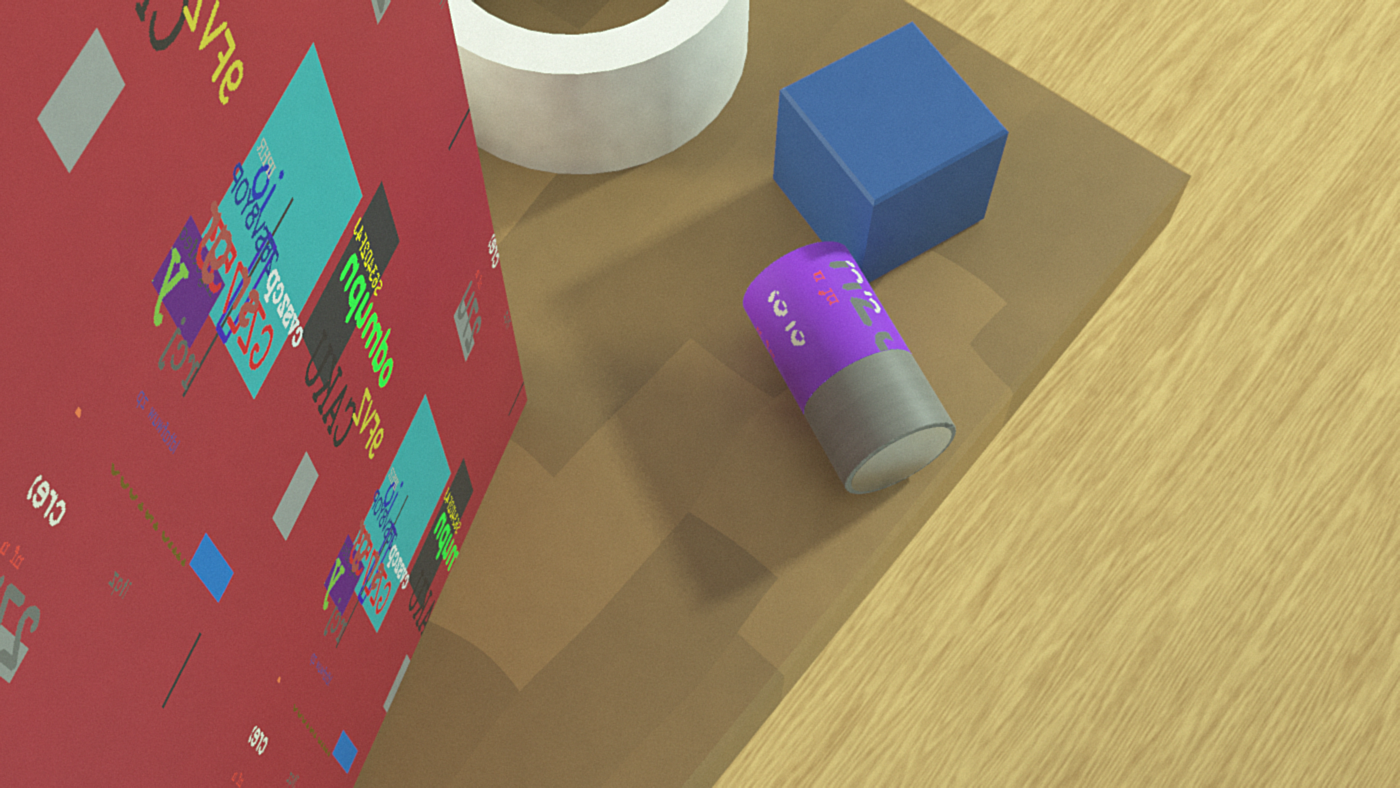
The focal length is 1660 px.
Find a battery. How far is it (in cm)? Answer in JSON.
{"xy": [847, 367], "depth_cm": 42.9}
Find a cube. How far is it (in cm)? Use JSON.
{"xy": [887, 151], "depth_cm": 44.4}
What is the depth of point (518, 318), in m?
0.472
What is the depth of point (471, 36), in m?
0.457
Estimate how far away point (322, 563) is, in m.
0.339
